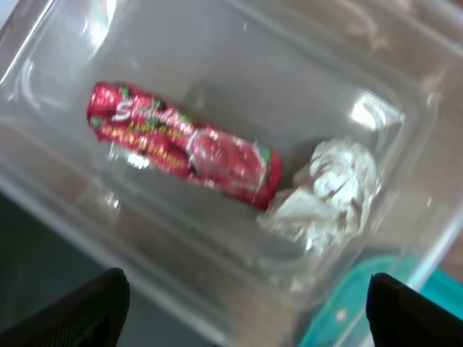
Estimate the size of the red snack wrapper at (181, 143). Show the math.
True size ≈ 13.9 cm
Edge pixels: (89, 101), (276, 187)
Apparent size = √((276 - 89)² + (187 - 101)²) = 206 px
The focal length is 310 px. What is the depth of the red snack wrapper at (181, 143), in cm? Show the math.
Depth = focal length × true size / apparent size = 310 × 13.9 / 206 = 20.9 cm
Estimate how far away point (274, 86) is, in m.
0.244
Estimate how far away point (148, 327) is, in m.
0.246
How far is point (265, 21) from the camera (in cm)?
24.5
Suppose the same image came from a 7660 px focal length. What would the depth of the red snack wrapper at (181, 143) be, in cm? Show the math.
Depth = focal length × true size / apparent size = 7660 × 13.9 / 206 = 516.9 cm
